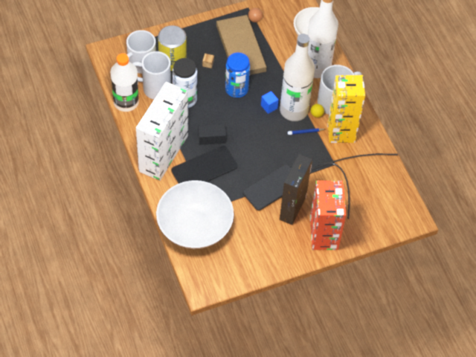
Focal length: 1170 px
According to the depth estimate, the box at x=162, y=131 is 9 feet from the camera.
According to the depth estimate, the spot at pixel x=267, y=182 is 10 feet from the camera.
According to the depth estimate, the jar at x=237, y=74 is 10 feet from the camera.
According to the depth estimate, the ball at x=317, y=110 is 10 feet from the camera.
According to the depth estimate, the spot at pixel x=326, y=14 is 10 feet from the camera.
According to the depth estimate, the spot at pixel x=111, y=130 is 13 feet from the camera.
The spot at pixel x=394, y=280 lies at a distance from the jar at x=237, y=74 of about 3 feet.
